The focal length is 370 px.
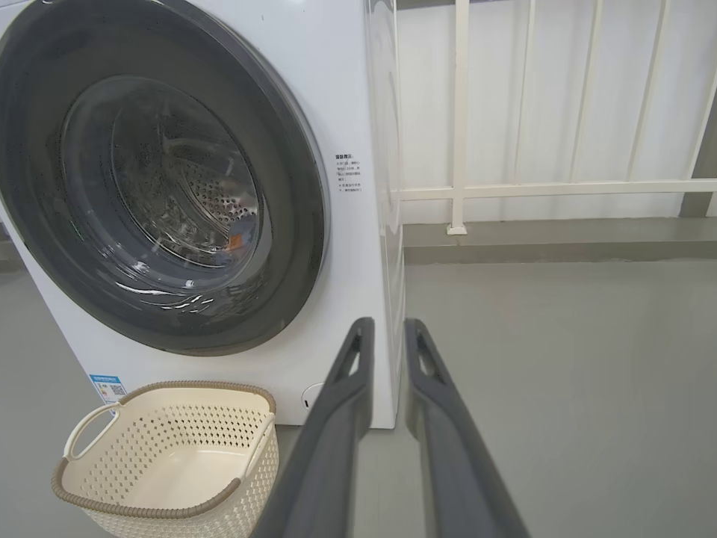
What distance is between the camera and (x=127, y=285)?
0.557 metres

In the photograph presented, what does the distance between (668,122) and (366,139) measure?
1.178m

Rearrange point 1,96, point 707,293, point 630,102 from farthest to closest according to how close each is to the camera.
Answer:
point 630,102
point 707,293
point 1,96

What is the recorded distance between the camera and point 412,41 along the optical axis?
1.044 meters

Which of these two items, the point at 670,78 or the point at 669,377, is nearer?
the point at 669,377

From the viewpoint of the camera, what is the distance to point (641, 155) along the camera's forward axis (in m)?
1.098

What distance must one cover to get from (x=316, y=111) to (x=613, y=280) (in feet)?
3.330

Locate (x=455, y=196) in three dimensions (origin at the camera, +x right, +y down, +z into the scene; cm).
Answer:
(31.4, -23.2, 116.6)

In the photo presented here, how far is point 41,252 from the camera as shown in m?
0.520

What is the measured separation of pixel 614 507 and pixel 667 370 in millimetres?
355

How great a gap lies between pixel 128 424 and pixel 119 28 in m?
0.563

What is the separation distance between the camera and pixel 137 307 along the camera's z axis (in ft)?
1.814

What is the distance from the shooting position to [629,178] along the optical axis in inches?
44.11

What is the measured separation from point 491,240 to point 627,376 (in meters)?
0.605

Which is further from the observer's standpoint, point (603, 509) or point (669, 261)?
point (669, 261)

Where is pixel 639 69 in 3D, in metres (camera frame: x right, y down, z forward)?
(0.830, -0.589, 1.004)

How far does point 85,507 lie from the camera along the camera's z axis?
43.3 centimetres

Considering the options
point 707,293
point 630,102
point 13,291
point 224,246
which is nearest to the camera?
point 224,246

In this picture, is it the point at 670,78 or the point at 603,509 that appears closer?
the point at 603,509

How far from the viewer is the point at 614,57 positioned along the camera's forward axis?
3.286ft

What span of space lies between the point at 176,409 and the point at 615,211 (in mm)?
1428

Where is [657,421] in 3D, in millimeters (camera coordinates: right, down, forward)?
(504, 258, 575)

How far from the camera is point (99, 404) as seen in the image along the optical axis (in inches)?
30.67
